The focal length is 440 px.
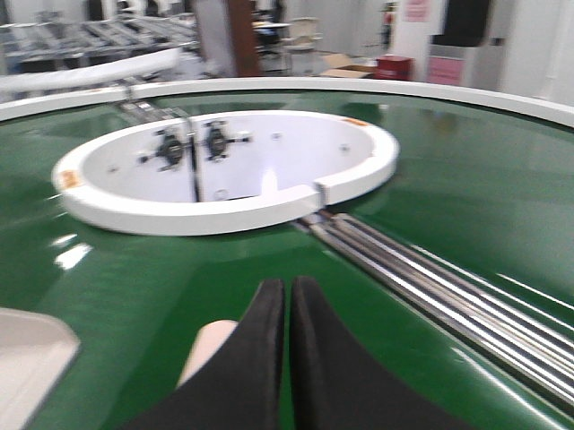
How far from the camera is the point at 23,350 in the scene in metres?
0.419

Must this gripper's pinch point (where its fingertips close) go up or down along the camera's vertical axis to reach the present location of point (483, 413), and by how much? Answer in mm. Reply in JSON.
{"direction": "down", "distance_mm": 137}

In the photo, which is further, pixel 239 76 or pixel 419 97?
pixel 239 76

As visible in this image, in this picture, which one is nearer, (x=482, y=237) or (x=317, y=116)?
(x=482, y=237)

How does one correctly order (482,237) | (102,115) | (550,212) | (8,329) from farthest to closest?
(102,115), (550,212), (482,237), (8,329)

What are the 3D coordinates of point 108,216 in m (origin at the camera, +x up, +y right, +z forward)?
(-0.022, -0.251, 0.629)

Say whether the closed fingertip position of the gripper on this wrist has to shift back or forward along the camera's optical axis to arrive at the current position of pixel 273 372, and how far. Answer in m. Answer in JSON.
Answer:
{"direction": "back", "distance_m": 0.047}

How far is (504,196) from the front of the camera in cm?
72.6

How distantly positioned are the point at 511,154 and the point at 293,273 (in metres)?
0.629

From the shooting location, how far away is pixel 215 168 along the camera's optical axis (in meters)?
1.149

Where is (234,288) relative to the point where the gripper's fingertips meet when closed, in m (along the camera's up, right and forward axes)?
(-0.071, -0.060, 0.388)

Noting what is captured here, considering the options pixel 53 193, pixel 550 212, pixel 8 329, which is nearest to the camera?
pixel 8 329

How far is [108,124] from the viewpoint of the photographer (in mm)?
1223

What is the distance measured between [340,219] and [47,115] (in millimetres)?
1070

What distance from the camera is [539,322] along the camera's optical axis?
44.6 cm

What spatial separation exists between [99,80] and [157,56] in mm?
262

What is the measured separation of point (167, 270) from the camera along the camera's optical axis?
543 mm

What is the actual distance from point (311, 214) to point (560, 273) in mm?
327

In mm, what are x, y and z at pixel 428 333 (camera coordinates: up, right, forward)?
(-130, 138, 433)

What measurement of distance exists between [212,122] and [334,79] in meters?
0.679

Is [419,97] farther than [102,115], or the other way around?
[419,97]

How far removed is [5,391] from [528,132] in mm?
1122

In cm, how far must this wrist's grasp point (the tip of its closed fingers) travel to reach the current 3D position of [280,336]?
3.0

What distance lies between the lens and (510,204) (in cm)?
70.0

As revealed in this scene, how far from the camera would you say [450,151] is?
0.950 meters

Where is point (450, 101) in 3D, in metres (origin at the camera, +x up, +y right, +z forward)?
(0.313, 0.517, 1.405)

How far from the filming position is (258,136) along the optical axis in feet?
3.754
